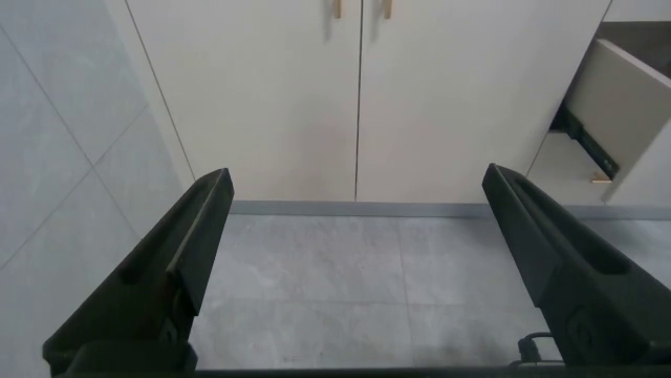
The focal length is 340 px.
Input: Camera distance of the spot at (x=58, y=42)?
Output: 50.4 cm
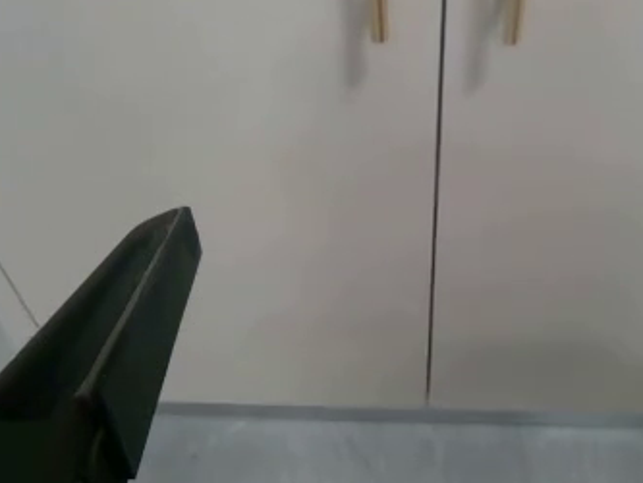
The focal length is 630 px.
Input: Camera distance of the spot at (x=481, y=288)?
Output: 57.0 cm
